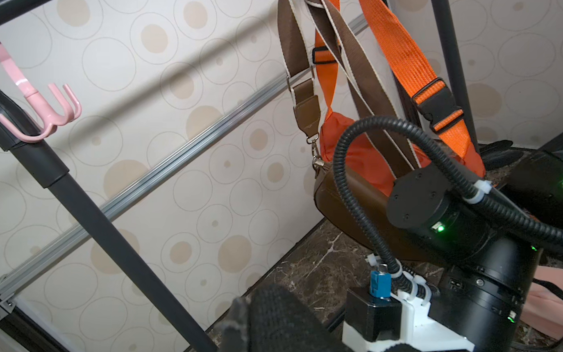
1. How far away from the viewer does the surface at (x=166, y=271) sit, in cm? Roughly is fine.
I'd say 70 centimetres.
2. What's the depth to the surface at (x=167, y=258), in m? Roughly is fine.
The camera is 0.70 metres from the surface at (x=167, y=258).
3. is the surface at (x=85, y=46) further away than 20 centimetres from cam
yep
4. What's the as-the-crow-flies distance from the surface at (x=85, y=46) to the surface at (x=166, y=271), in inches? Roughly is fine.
Close to 21 inches.
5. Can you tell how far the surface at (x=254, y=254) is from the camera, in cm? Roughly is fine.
Approximately 84 centimetres.
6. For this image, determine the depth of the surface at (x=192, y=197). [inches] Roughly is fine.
It's 28 inches away.
